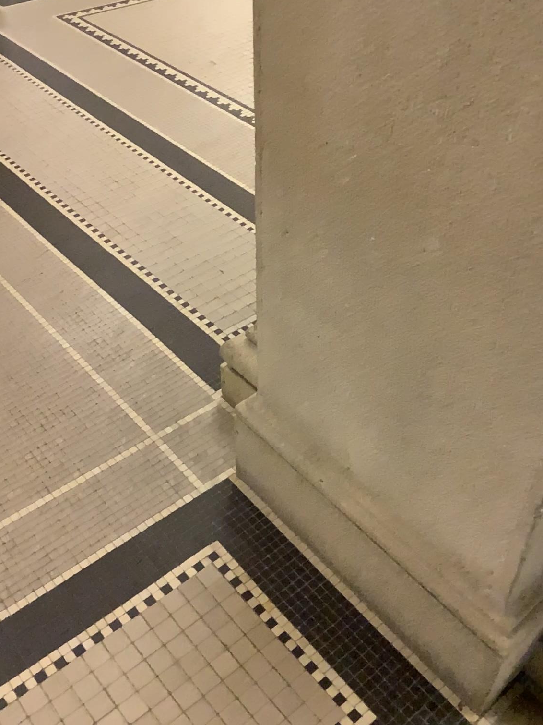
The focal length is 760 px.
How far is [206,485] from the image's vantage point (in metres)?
1.77

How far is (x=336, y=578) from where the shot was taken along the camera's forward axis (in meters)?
1.57

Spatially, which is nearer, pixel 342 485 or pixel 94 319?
pixel 342 485

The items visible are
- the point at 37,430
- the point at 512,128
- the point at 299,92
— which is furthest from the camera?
the point at 37,430

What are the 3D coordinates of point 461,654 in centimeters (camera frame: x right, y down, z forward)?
(33, 51, 135)

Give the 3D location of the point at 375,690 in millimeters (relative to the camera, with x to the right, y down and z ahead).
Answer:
(190, 599, 1418)

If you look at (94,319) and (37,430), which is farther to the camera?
(94,319)

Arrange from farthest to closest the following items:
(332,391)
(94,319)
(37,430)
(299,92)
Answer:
(94,319) → (37,430) → (332,391) → (299,92)

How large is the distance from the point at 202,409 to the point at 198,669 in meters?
0.67

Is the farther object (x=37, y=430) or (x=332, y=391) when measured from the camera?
(x=37, y=430)

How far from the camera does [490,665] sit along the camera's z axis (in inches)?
52.5

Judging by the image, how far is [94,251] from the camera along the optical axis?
8.10ft

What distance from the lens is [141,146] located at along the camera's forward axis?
302 centimetres

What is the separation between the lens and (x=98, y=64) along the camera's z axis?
12.0 ft

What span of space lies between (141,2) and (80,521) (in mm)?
3565

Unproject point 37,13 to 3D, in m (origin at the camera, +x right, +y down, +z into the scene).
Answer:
(-1.30, -1.93, 4.18)

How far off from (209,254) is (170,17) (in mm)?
2309

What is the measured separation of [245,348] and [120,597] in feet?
2.05

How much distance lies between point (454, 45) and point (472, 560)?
0.79 meters

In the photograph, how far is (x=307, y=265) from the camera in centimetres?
126

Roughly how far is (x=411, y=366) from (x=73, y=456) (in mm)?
979

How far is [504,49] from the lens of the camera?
0.79 metres

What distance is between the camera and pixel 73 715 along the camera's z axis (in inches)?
54.2
